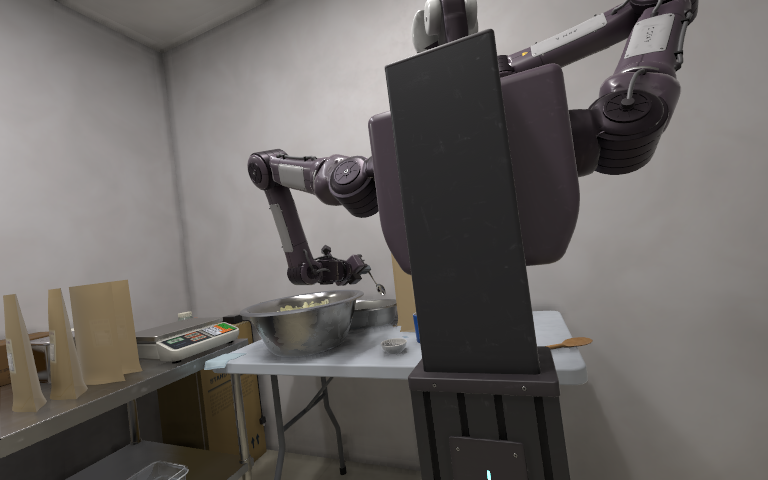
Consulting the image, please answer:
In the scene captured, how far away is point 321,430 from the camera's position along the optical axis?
178.7 cm

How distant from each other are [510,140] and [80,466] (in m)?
2.232

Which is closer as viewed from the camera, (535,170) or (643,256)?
(535,170)

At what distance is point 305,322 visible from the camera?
3.565 feet

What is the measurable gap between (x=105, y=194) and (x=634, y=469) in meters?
2.706

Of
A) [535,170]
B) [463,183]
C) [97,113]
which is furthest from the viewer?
[97,113]

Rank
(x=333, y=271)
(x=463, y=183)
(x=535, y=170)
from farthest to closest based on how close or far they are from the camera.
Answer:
(x=333, y=271)
(x=535, y=170)
(x=463, y=183)

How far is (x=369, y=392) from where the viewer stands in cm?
167.3

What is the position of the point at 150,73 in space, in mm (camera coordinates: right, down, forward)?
(-1450, -1034, 2075)

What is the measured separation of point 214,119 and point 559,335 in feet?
6.908

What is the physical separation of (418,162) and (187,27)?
89.72 inches

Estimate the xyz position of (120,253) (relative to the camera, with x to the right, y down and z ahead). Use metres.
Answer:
(-1.415, 0.072, 1.794)

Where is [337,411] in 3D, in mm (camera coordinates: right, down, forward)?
(-243, 897, 1747)

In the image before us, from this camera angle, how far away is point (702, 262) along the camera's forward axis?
1171mm

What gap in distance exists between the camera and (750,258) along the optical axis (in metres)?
1.123

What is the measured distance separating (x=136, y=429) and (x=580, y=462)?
2067 millimetres

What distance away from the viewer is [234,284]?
198.8 cm

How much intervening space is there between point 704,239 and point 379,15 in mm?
1622

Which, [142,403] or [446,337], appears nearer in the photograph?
[446,337]

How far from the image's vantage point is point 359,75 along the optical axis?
1.643 meters

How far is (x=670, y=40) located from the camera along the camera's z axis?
51.9cm

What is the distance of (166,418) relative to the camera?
169.4cm

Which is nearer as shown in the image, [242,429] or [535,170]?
[535,170]
